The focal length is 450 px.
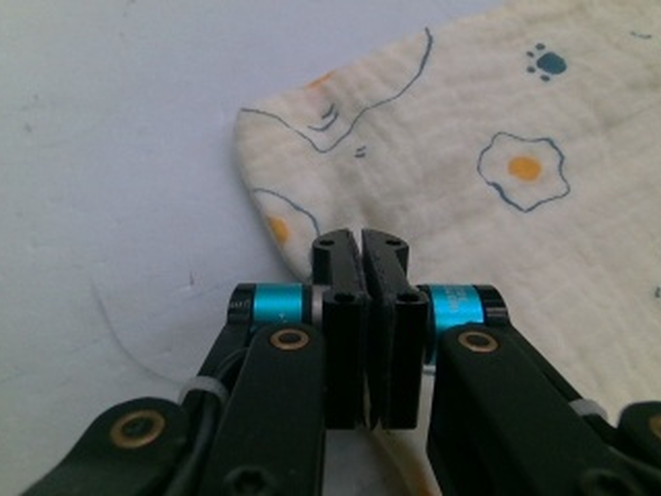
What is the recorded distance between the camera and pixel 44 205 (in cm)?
11.8

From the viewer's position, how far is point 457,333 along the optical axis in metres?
0.073

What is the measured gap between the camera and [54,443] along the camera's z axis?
9.3 cm

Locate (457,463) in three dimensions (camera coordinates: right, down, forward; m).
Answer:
(0.019, 0.033, 0.069)

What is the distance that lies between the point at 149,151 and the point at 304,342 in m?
0.088

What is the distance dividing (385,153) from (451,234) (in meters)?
0.032

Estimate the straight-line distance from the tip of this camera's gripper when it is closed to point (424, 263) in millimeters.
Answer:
20

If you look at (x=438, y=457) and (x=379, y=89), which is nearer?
(x=438, y=457)

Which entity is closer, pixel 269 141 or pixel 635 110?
pixel 269 141

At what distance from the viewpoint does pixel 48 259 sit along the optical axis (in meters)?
0.111

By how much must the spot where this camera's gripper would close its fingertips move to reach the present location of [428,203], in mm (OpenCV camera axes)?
(23, -20, 17)

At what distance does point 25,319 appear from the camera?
104 millimetres

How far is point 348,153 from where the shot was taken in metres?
0.136

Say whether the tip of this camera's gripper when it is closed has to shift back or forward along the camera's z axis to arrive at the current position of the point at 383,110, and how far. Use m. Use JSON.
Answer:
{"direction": "forward", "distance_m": 0.031}

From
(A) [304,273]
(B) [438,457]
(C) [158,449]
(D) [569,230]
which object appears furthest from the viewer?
(D) [569,230]

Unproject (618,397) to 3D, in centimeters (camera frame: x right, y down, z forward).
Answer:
(7.0, 3.6, 11.1)

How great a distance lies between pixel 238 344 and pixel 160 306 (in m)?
0.043

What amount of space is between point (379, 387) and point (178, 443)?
0.126ft

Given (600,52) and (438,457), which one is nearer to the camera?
(438,457)

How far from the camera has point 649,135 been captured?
0.153 metres

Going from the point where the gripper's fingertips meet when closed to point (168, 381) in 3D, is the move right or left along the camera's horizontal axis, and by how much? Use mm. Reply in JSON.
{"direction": "left", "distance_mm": 42}

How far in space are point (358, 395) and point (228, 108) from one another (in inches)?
3.90

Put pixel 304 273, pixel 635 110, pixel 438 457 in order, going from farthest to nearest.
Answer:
pixel 635 110 → pixel 304 273 → pixel 438 457

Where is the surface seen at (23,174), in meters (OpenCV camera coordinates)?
(-0.086, -0.021, 0.121)

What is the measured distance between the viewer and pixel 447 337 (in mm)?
72

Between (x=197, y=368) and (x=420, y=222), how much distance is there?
0.071 metres

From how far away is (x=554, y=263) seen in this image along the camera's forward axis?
12.6 cm
